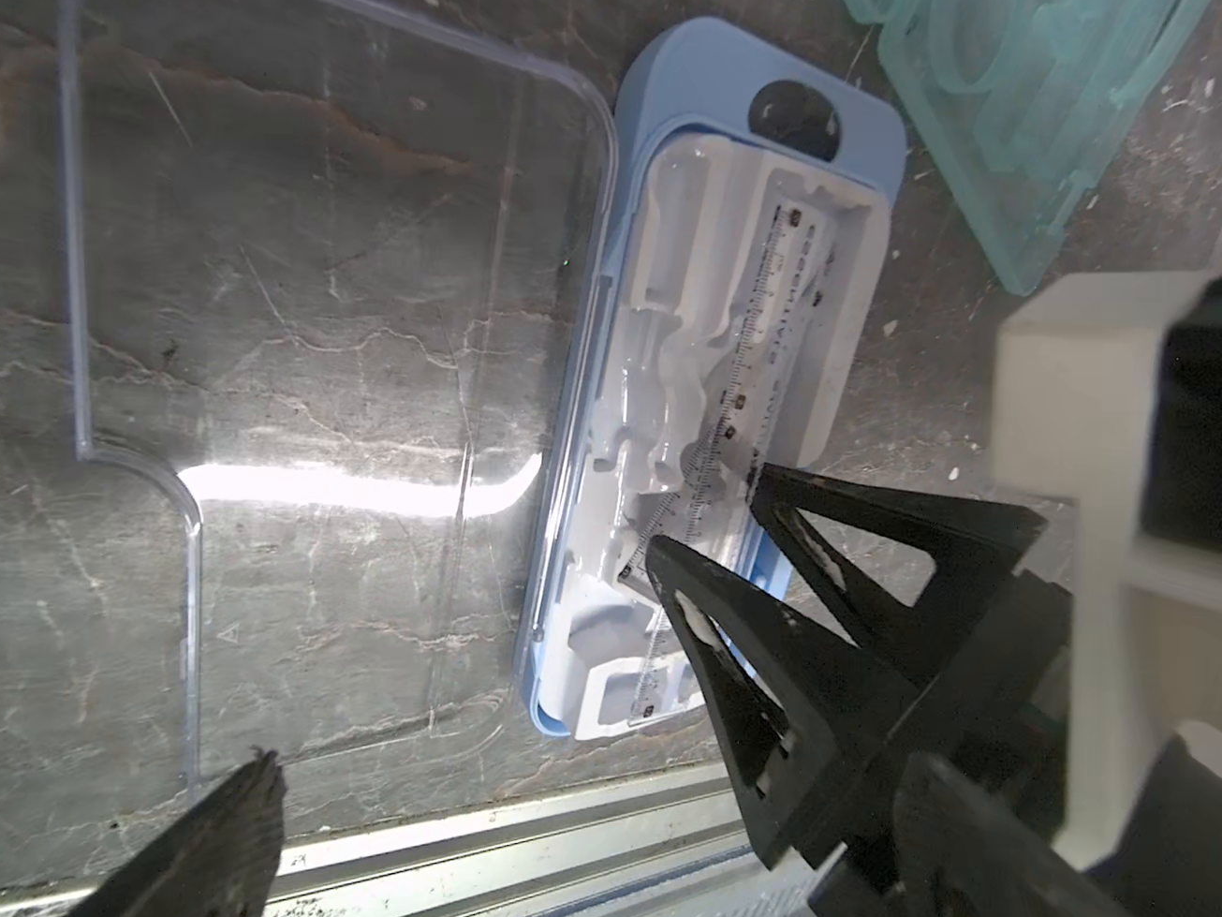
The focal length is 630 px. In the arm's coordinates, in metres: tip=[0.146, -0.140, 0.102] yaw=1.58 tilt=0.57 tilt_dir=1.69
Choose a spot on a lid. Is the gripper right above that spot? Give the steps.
Lid: pixel (340, 174)
Going straight down, the gripper lands at: (406, 526)
Offset right in the picture ≈ -0.004 m
Offset up in the picture ≈ 0.081 m
Picture right, in the arm's axes = (cos(yaw), sin(yaw)) = (cos(1.58), sin(1.58)) = (-0.009, 1.000)
Picture up, in the arm's axes = (-sin(yaw), cos(yaw)) = (-1.000, -0.009)
Move = offset right × picture right + offset up × picture up = -0.004 × (-0.009, 1.000) + 0.081 × (-1.000, -0.009) = (-0.081, -0.005) m
Target = tip + move = (0.146, -0.140) + (-0.081, -0.005) = (0.065, -0.145) m
Distance to move = √((-0.081)² + (-0.005)²) = 0.081 m
Lined up (within 0.02 m)? 0.081 ≥ 0.02, so no
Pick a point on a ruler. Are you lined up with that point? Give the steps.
Ruler: pixel (701, 513)
Going straight down, the gripper lands at: (406, 526)
Offset right in the picture ≈ 0.086 m
Offset up in the picture ≈ -0.013 m (measured in the arm's xy plane; from this camera angle, the point appears above the landing spot)
Picture right, in the arm's axes = (cos(yaw), sin(yaw)) = (cos(1.58), sin(1.58)) = (-0.009, 1.000)
Picture up, in the arm's axes = (-sin(yaw), cos(yaw)) = (-1.000, -0.009)
Move = offset right × picture right + offset up × picture up = 0.086 × (-0.009, 1.000) + (-0.013) × (-1.000, -0.009) = (0.012, 0.086) m
Target = tip + move = (0.146, -0.140) + (0.012, 0.086) = (0.158, -0.054) m
Distance to move = √(0.012² + 0.086²) = 0.087 m
Lined up (within 0.02 m)? 0.087 ≥ 0.02, so no
